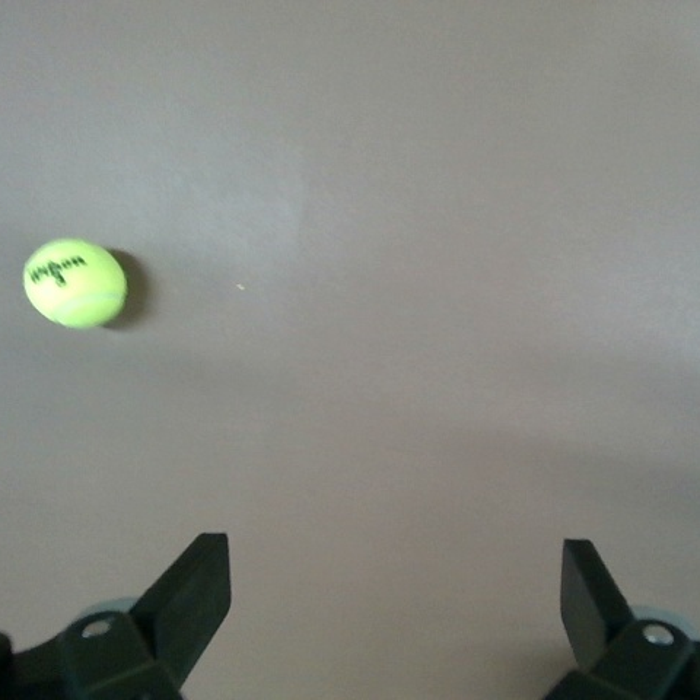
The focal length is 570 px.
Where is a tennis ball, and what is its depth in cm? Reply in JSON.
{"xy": [75, 283], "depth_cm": 42.3}
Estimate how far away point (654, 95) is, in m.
0.460
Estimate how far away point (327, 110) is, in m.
0.463
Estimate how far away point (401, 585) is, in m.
0.513
